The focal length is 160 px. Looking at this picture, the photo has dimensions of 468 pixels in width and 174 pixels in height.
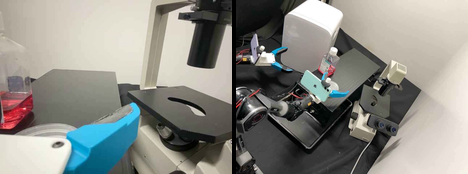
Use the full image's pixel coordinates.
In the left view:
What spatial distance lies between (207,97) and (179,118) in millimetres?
150

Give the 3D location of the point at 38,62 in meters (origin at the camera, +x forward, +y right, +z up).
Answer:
(1.070, -0.519, 0.162)

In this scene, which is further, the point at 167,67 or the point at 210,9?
the point at 167,67

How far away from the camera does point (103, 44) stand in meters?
1.018

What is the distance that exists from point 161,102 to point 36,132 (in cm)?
22.0

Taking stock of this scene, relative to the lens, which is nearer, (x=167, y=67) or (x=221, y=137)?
(x=221, y=137)

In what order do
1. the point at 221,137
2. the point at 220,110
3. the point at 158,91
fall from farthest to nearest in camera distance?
the point at 158,91 > the point at 220,110 > the point at 221,137

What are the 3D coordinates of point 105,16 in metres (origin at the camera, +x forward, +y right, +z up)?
(0.968, -0.062, 0.425)

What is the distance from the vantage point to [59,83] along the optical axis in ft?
1.531

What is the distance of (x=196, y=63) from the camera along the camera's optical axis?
0.269 meters

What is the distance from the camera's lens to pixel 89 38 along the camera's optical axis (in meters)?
1.008

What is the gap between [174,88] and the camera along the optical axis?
0.404 m

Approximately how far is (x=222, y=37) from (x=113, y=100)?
0.774ft

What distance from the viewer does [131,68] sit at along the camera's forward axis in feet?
3.484

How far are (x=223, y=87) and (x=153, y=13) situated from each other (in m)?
1.036

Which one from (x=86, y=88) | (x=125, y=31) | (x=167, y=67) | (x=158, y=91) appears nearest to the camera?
(x=158, y=91)

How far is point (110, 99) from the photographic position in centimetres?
37.4

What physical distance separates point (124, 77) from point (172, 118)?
836 mm

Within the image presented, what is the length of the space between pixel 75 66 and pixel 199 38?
0.909 metres

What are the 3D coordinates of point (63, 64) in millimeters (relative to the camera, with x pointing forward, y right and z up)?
(1066, -354, 148)

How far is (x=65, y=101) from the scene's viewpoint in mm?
348

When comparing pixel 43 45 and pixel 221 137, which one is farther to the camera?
pixel 43 45

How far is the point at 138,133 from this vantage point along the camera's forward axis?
0.384m
